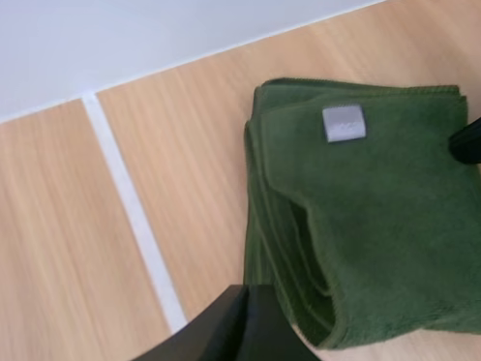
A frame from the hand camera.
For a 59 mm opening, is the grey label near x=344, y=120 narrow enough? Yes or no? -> Yes.
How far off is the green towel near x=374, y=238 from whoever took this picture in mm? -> 268
